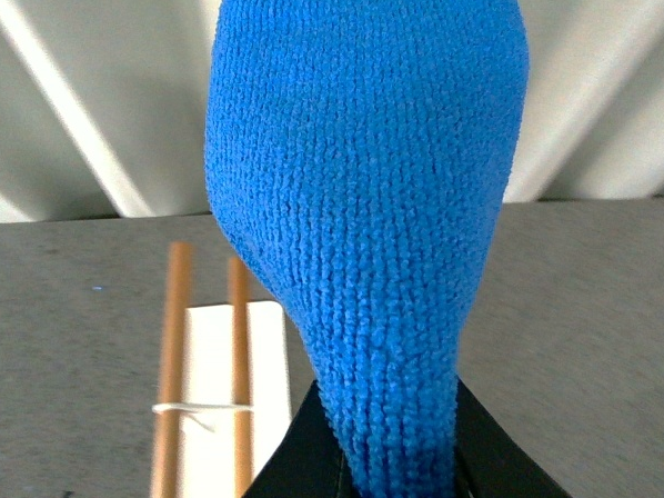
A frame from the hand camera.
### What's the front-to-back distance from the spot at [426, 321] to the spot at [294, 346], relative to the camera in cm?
37.4 cm

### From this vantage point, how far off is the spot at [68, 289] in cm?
46.6 cm

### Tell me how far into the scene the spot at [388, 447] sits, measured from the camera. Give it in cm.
6.3 cm

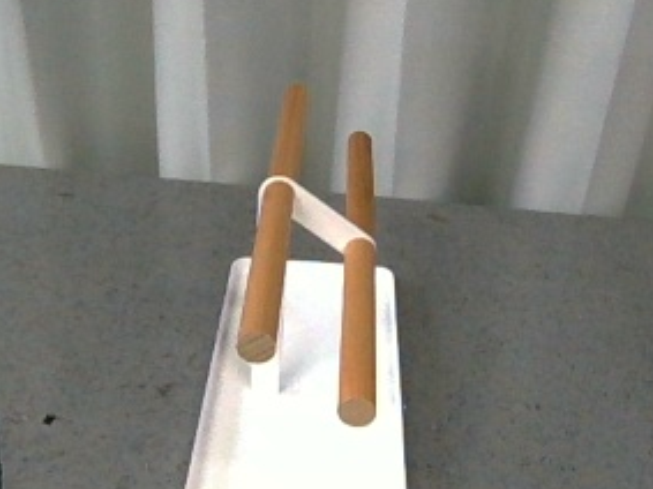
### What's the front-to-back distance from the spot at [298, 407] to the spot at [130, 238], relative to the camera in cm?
14.6 cm

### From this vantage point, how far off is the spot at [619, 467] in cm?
48.8 cm

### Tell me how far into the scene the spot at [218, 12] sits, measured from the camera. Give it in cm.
64.2 cm

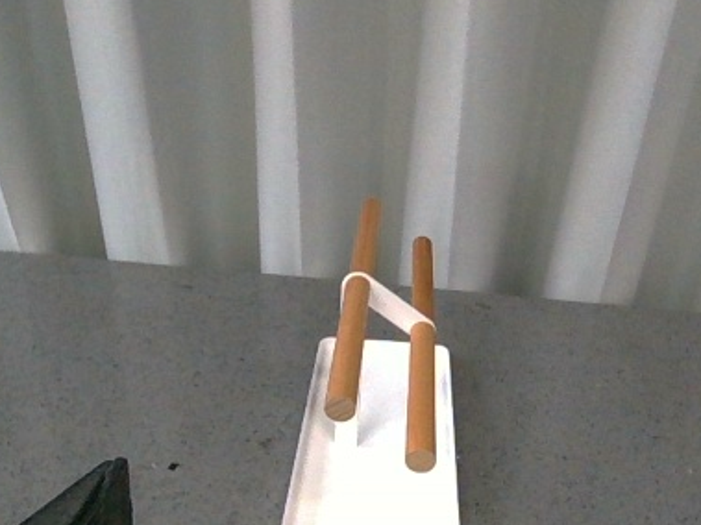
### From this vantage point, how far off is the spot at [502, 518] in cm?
45.2 cm

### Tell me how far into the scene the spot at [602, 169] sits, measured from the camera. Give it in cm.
64.5 cm

